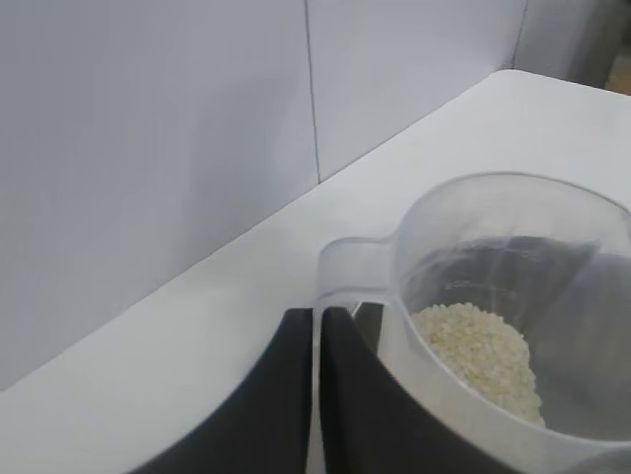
Of the surface at (340, 345) and the surface at (90, 276), the lower depth value goes to the surface at (340, 345).
Of the surface at (521, 75) and the surface at (202, 243), the camera is closer to the surface at (202, 243).
The segment joining the surface at (220, 122) and the surface at (168, 251) has a length of 13 cm.
The surface at (35, 328) is at a depth of 41 cm.
The surface at (220, 122) lies at roughly 44 cm from the camera.
The distance from the camera to the surface at (168, 251) comes out to 47 cm.
The distance of the surface at (90, 276) from the surface at (35, 328) is about 6 cm.
